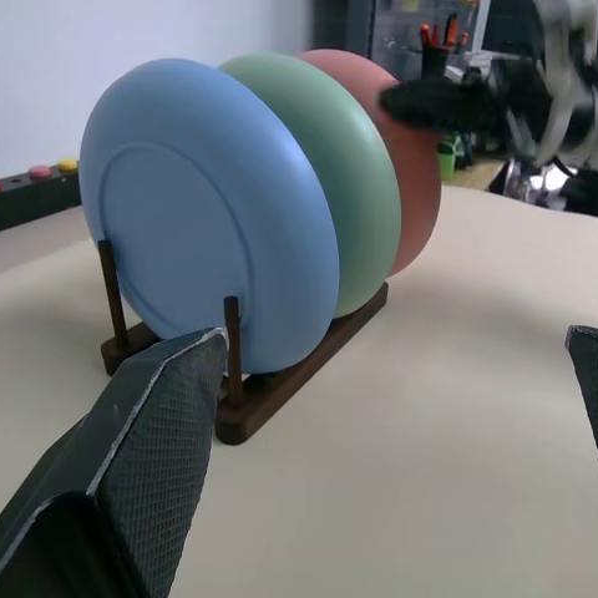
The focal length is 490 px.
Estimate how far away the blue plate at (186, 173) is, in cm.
24.9
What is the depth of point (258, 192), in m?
0.220
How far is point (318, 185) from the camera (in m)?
0.234
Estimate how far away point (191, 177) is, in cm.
23.1
